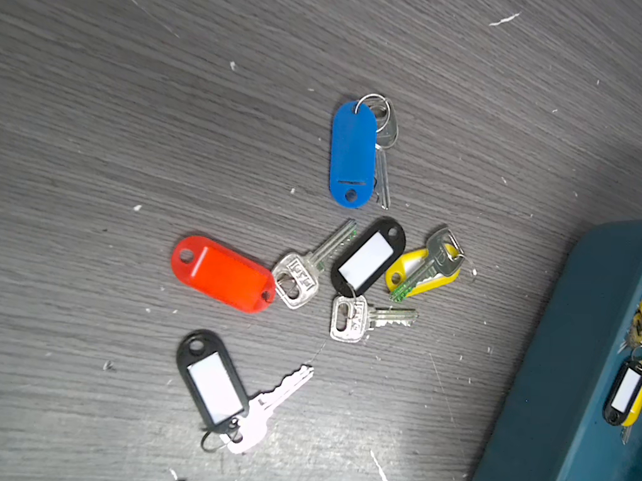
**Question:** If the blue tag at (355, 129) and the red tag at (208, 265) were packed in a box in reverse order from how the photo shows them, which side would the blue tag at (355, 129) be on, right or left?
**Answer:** Left.

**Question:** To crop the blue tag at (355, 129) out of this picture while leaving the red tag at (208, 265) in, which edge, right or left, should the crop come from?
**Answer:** Right.

